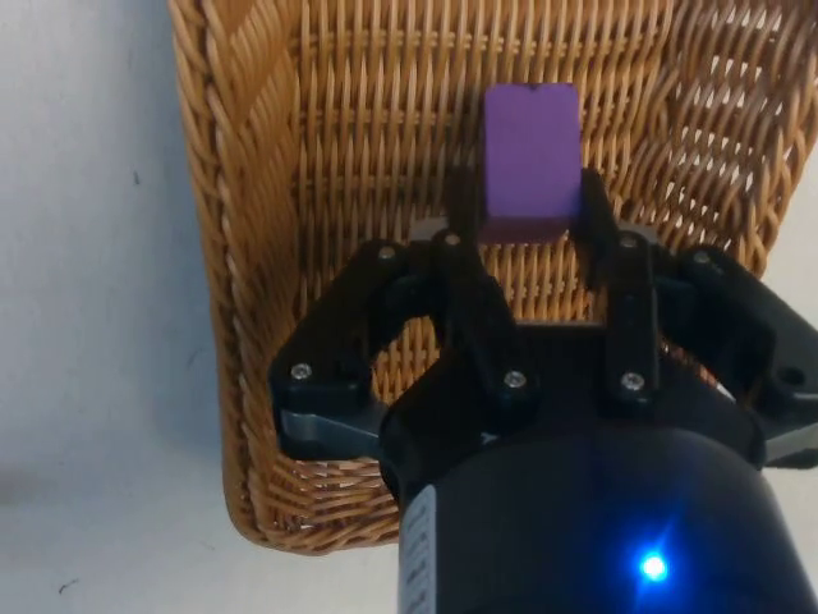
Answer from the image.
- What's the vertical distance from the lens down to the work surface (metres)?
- The camera is at 0.266 meters.
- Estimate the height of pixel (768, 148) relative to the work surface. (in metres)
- It's 0.046 meters up.
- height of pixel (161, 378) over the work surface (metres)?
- It's 0.000 meters up.
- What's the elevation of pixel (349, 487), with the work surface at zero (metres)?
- Its height is 0.045 meters.
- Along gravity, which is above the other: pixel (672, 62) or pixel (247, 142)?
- It's pixel (247, 142).
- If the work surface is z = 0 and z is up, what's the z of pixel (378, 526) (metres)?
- Its height is 0.064 meters.
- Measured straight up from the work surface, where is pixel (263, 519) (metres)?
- It's 0.069 meters up.
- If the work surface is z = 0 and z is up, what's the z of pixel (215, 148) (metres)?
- It's 0.065 meters up.
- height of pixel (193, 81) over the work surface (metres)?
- It's 0.065 meters up.
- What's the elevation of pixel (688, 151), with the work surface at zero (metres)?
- It's 0.018 meters up.
